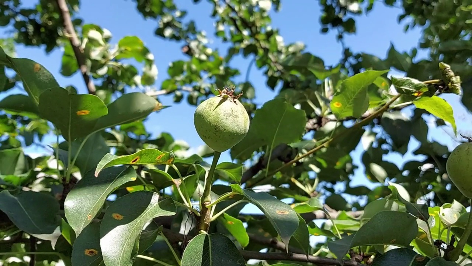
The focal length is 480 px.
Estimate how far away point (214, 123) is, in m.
0.300
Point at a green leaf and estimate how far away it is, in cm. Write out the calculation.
Position in the image: (381, 234)
Opposite edges: (328, 247), (415, 222)
Size in pixels = sqrt((415 - 328)^2 + (247 - 222)^2) = 91 px
Real size ≈ 6.3 cm
Depth = focal length * real size / size in pixels = 480 * 6.3 / 91 = 33.2 cm
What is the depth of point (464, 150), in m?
0.319
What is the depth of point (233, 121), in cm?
30.3
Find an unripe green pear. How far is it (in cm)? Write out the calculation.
Position in the image: (222, 120)
Opposite edges: (217, 151), (226, 88)
Size in pixels = sqrt((226 - 217)^2 + (151 - 88)^2) = 64 px
Real size ≈ 4.1 cm
Depth = focal length * real size / size in pixels = 480 * 4.1 / 64 = 30.7 cm
